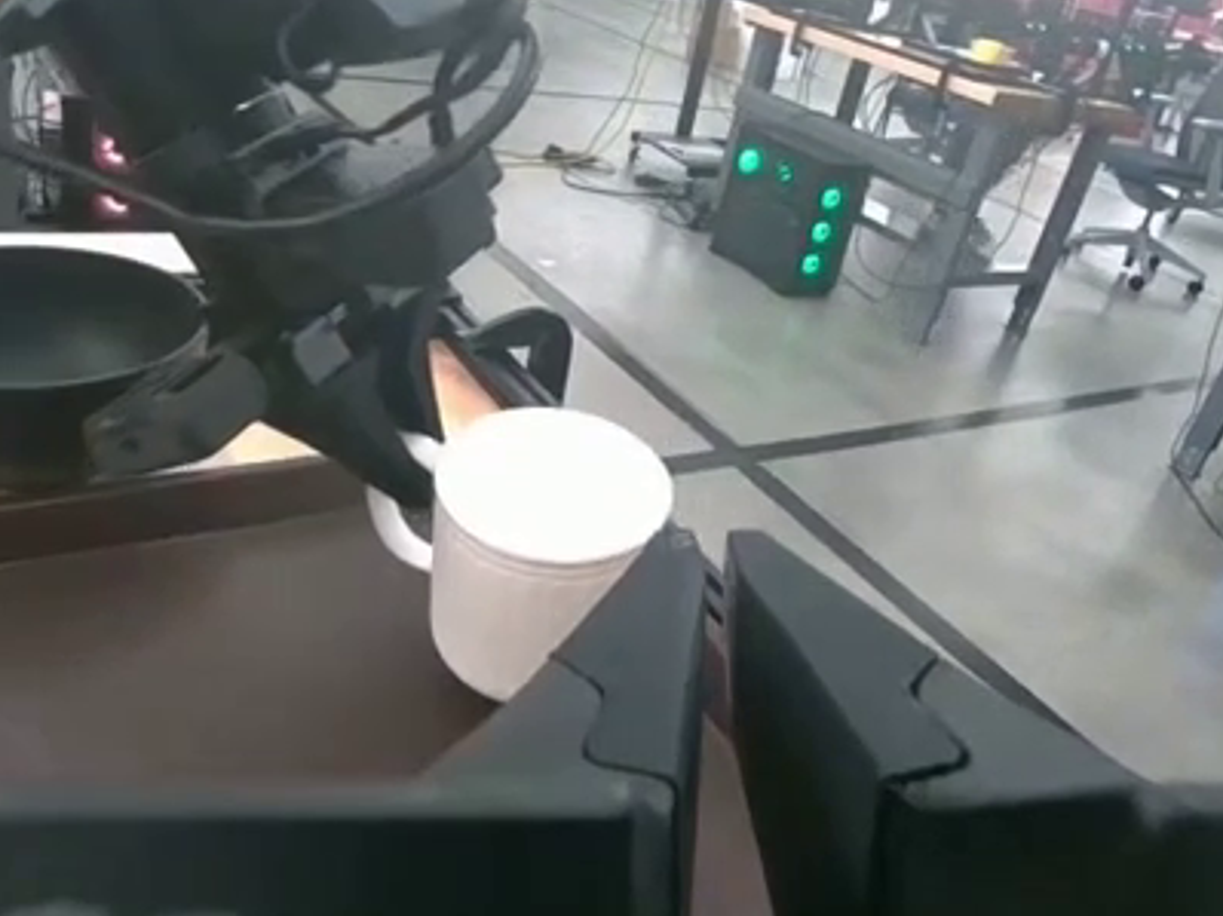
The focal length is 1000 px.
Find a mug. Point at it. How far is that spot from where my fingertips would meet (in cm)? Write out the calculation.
Where the fingertips would meet: pixel (719, 591), depth ≈ 10.9 cm
Mug: pixel (537, 565), depth ≈ 34.2 cm
Forward = object depth − fingertip depth = 34.2 − 10.9 = 23.3 cm
Right of the fingertips ≈ -4.0 cm
Down from the fingertips ≈ 3.1 cm
Distance = √(forward² + right² + down²) = √(23.3² + (-4.0)² + 3.1²) = 23.8 cm
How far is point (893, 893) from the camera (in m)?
0.061
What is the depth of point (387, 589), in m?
0.431
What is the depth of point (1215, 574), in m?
2.223
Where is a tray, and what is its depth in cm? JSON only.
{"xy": [13, 687], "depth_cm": 34.5}
